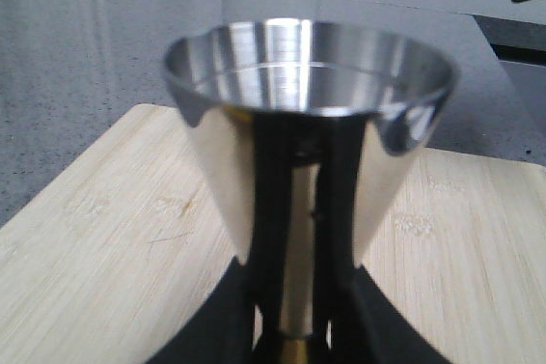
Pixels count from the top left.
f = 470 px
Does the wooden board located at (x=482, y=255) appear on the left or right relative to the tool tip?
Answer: right
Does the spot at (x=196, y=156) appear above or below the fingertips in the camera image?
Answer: above
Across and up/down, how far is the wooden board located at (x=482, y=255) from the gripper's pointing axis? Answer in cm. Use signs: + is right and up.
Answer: 9.1, -5.3
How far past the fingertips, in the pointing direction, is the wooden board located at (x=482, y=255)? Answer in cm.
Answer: 10.0
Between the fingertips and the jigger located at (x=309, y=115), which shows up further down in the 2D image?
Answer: the fingertips
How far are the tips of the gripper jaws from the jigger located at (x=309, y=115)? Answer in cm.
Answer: 6.9
